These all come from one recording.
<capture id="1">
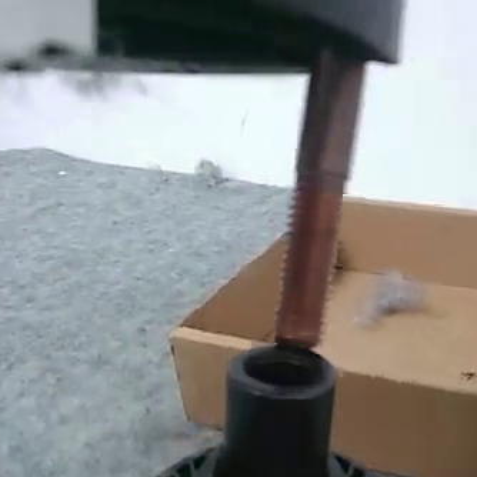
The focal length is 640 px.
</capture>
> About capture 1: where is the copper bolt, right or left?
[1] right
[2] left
[1]
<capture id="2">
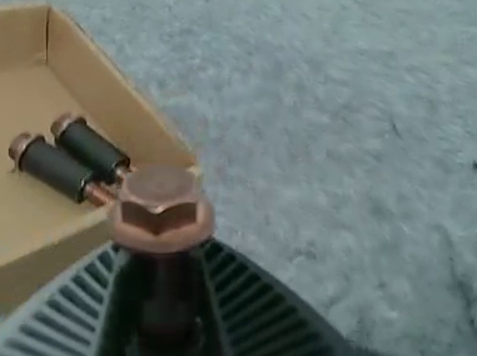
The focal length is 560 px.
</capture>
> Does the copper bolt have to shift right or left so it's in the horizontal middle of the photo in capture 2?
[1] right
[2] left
[1]
